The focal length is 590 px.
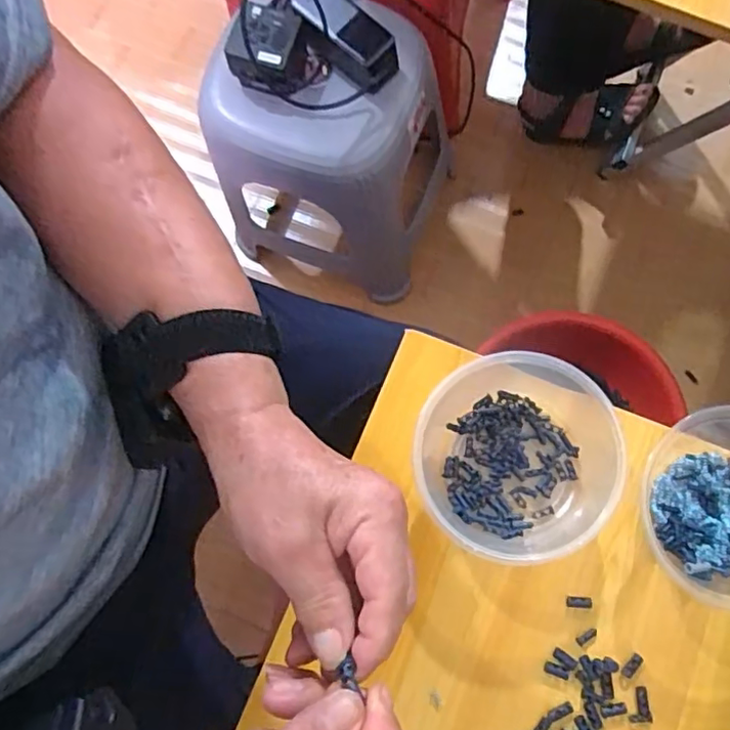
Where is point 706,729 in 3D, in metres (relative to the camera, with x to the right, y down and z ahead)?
(0.246, 0.263, 0.362)

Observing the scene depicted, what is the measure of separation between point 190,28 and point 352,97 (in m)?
0.69

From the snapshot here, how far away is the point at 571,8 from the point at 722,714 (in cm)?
91.1

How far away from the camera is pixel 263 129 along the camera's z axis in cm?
83.4

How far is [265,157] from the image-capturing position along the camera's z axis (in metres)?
0.83

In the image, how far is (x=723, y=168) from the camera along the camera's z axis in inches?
40.44

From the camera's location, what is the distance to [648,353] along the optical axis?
2.624ft

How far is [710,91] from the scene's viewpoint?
1.08 metres

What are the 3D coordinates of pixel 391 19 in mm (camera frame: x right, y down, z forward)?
(47, -443, 840)

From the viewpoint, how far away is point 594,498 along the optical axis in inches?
16.30

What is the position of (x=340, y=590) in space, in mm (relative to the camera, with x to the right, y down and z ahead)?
(-9, 101, 258)

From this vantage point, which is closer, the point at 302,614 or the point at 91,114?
the point at 302,614

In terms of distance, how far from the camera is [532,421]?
0.44 metres

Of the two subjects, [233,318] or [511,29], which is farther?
[511,29]

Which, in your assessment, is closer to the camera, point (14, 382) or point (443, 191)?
point (14, 382)

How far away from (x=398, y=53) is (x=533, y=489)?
0.62 meters

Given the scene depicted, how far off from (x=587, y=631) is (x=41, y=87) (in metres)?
0.45

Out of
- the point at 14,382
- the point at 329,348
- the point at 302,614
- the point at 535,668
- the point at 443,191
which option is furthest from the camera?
the point at 443,191

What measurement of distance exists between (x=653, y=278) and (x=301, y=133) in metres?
0.61

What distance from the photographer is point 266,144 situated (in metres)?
0.83

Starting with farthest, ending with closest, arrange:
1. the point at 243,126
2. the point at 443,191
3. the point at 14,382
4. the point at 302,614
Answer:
the point at 443,191 > the point at 243,126 > the point at 14,382 > the point at 302,614

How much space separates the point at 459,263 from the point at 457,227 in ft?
0.20

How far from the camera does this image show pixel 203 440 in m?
0.29
